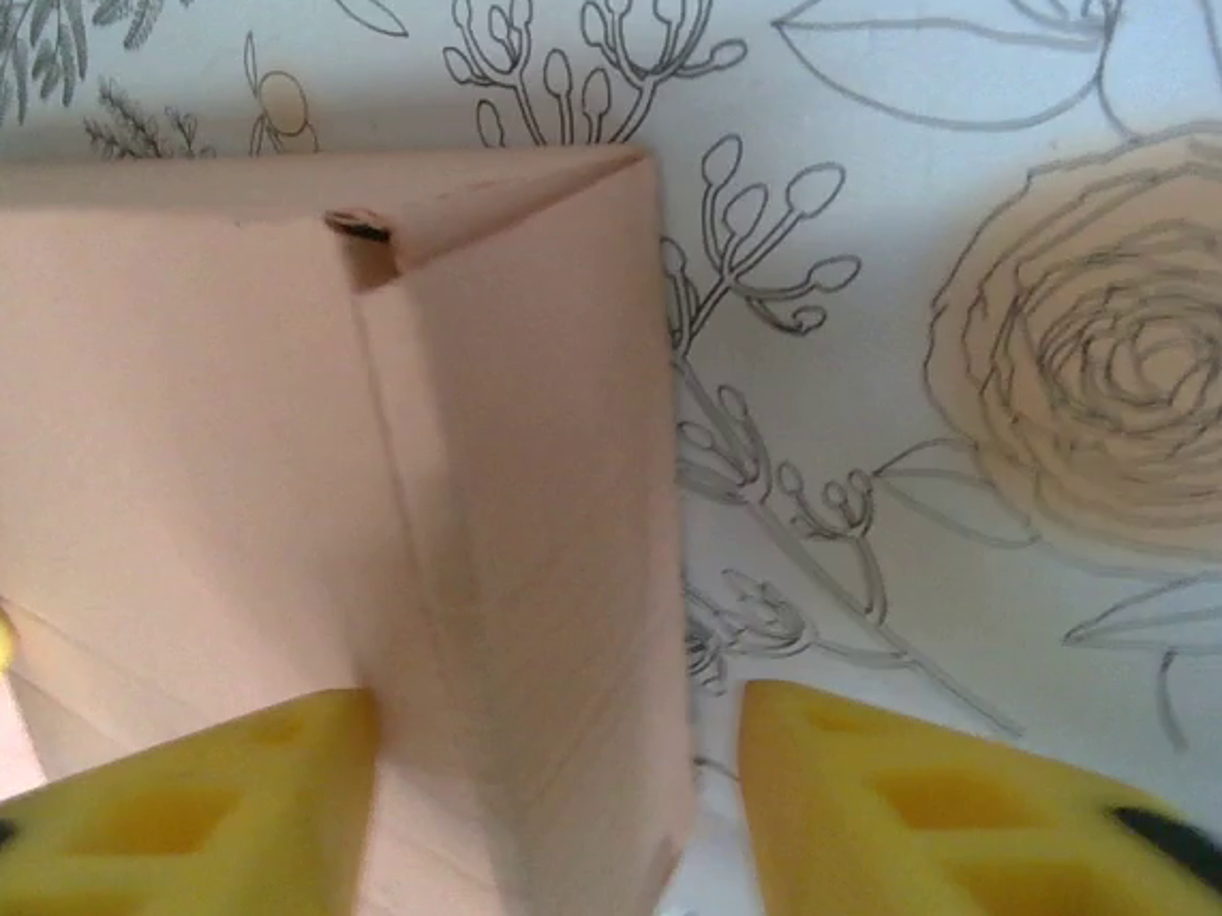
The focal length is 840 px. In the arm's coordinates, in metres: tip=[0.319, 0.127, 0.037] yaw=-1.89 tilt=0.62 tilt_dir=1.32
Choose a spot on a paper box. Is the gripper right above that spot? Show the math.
Paper box: at (255, 454)
Where the gripper would land: (556, 724)
Gap right in the picture ~ -0.027 m
Gap up in the picture ~ 0.033 m
Picture right, in the arm's axes = (cos(yaw), sin(yaw)) = (cos(-1.89), sin(-1.89)) = (-0.314, -0.949)
Picture up, in the arm's axes = (-sin(yaw), cos(yaw)) = (0.949, -0.314)
Move = gap right * picture right + gap up * picture up = -0.027 * (-0.314, -0.949) + 0.033 * (0.949, -0.314) = (0.040, 0.015) m
Goal = tip + move = (0.319, 0.127) + (0.040, 0.015) = (0.359, 0.142) m
Distance to move = sqrt(0.040**2 + 0.015**2) = 0.043 m
Lined up (within 0.02 m)? 0.043 >= 0.02, so no
